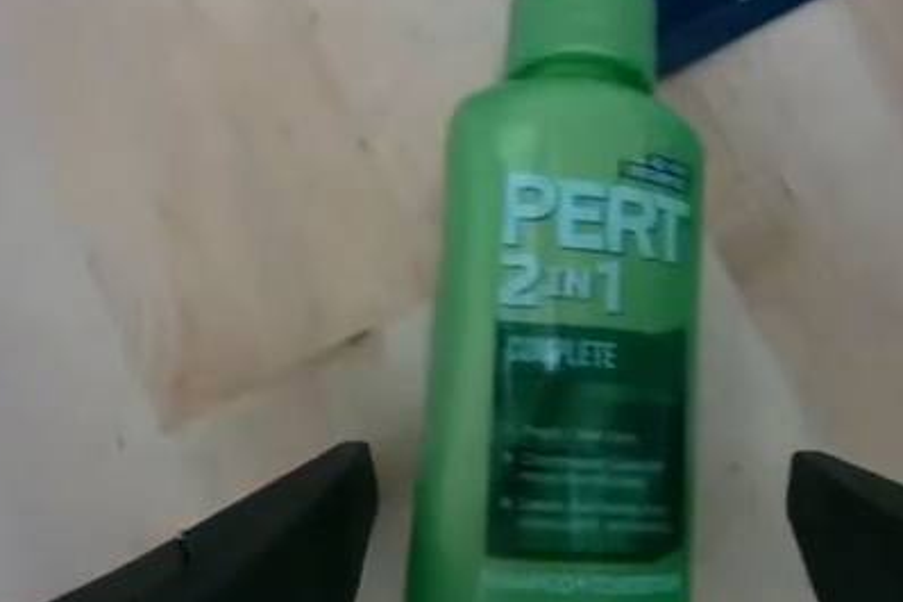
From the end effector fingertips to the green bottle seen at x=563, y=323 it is 3.4 cm.
